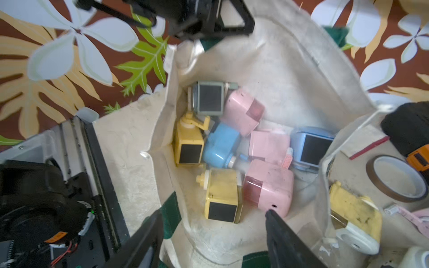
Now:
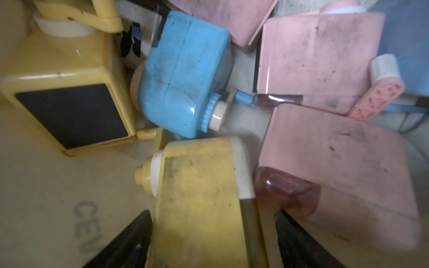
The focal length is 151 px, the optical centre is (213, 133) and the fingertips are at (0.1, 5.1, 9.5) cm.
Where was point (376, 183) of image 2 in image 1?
[280, 182]
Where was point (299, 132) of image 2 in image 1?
[259, 167]
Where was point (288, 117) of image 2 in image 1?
[256, 163]
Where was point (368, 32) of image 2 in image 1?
[285, 140]
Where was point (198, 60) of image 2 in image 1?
[228, 140]
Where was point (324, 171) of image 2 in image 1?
[265, 178]
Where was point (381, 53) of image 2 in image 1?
[289, 147]
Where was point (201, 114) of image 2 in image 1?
[226, 159]
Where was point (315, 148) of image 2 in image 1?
[263, 172]
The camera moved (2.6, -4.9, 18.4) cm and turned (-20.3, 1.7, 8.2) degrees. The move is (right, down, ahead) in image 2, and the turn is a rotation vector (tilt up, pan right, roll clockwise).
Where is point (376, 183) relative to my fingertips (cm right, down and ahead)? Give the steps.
Match in image 1: (280, 182)
Lens distortion: small
With the camera's turn undone = (280, 182) rotated by (20.3, -1.7, -8.2) degrees = (275, 118)
Parallax in x = 275 - 376 = -101 px
Pixels from centre = 275 - 213 = 62 px
Depth = (focal length * move right - pixels from centre * move ahead) / parallax = (151 * 2.6 - 62 * 18.4) / (-101) = (392.6 - 1140.8) / (-101) = -748.2 / (-101) = 7.4 cm
Right of the camera ~ 8.0 cm
Down from the camera ~ 2.3 cm
Offset = (right, down, depth) - fingertips = (8.0, 2.3, 7.4) - (0.1, 5.1, 9.5) = (7.9, -2.8, -2.1) cm
Between the fingers? no
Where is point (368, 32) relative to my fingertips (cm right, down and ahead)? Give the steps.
Match in image 1: (285, 140)
Lens distortion: small
With the camera's turn undone = (285, 140) rotated by (20.3, -1.7, -8.2) degrees = (280, 75)
Parallax in x = 280 - 368 = -88 px
Pixels from centre = 280 - 213 = 67 px
Depth = (focal length * move right - pixels from centre * move ahead) / parallax = (151 * 2.6 - 67 * 18.4) / (-88) = (392.6 - 1232.8) / (-88) = -840.2 / (-88) = 9.5 cm
Right of the camera ~ 9.8 cm
Down from the camera ~ -6.0 cm
Offset = (right, down, depth) - fingertips = (9.8, -6.0, 9.5) - (0.1, 5.1, 9.5) = (9.7, -11.1, 0.0) cm
Between the fingers? no
